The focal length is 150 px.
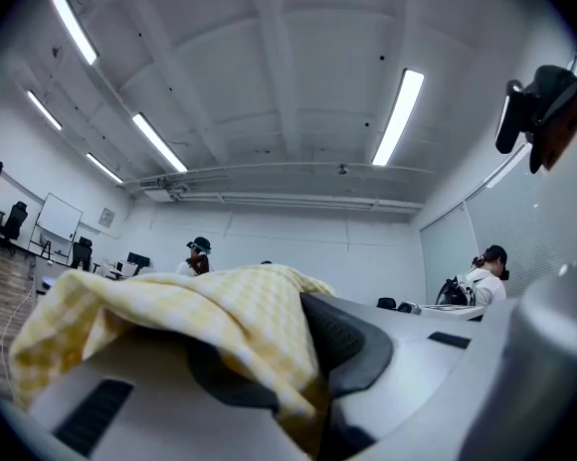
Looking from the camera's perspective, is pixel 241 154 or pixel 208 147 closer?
pixel 208 147

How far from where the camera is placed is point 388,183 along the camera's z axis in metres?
2.710

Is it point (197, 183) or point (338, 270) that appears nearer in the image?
point (338, 270)

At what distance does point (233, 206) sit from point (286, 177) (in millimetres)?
1333

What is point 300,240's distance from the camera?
9.097ft

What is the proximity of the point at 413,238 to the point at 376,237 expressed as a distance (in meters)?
0.780

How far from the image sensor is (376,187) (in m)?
2.711

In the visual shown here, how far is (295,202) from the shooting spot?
8.420ft

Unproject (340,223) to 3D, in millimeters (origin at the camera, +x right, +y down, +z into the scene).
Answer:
(1017, -140, 2838)

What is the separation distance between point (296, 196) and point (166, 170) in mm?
3199

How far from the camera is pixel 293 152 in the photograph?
2.717 m

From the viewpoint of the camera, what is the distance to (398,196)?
2617mm

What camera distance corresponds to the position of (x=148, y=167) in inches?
108.76

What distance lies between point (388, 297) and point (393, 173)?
227.6cm

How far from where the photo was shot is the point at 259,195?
2582 mm

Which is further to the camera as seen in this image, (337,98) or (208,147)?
(208,147)

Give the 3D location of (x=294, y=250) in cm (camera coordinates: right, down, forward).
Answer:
(11.7, 37.1, 271.0)
